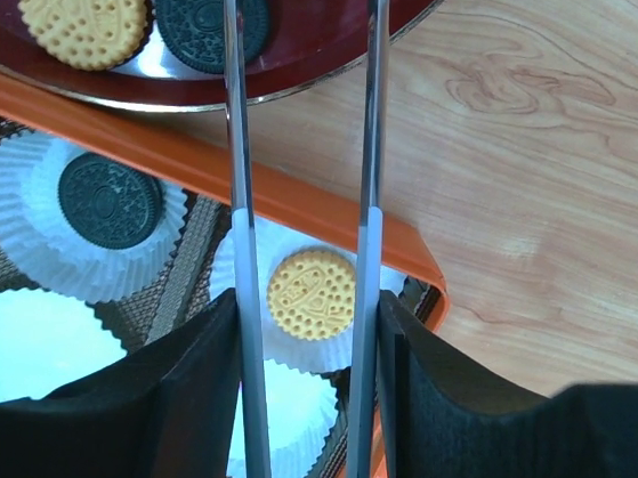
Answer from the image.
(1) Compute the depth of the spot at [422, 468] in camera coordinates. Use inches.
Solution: 3.1
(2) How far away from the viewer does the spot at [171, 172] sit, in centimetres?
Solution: 17.9
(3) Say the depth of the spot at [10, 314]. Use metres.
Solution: 0.246
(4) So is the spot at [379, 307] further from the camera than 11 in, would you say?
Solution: no
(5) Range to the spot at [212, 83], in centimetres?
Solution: 21.0
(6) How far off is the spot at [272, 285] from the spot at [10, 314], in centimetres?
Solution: 13.1
